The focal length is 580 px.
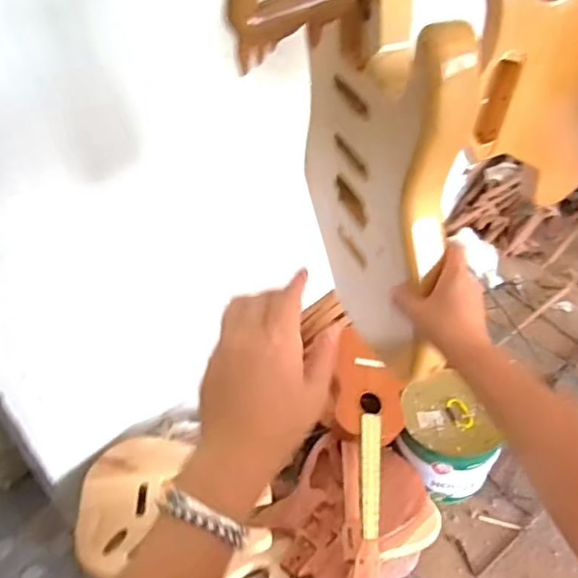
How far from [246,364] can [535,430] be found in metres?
0.234

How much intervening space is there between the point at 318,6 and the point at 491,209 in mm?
2054

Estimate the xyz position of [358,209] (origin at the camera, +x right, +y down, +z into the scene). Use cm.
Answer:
(7.6, -8.4, 61.8)

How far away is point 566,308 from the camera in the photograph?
2.067 metres

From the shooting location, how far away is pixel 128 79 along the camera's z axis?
1007 millimetres

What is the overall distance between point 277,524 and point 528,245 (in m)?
1.591

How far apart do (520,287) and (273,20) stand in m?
1.897

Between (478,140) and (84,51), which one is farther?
(84,51)

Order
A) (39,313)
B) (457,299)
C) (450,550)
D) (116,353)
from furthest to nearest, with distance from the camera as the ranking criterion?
(450,550)
(116,353)
(39,313)
(457,299)

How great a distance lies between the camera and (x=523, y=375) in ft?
1.491

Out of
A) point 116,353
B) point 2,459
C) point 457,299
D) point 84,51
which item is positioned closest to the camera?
point 457,299

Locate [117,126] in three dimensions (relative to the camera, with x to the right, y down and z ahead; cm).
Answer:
(-28.2, -27.0, 103.8)

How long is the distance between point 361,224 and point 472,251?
5.639ft

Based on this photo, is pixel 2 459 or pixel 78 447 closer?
pixel 78 447

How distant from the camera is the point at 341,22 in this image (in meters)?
0.533

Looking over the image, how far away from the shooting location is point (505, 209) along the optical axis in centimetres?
235.1

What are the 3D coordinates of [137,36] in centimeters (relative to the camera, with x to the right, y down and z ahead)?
(-23.1, -39.3, 97.4)

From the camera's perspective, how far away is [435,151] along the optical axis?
1.528ft

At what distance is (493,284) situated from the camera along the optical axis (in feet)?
7.063

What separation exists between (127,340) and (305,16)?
0.907 meters

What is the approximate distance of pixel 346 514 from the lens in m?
1.386

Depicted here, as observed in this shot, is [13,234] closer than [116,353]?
Yes

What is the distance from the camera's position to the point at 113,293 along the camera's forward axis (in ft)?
3.880
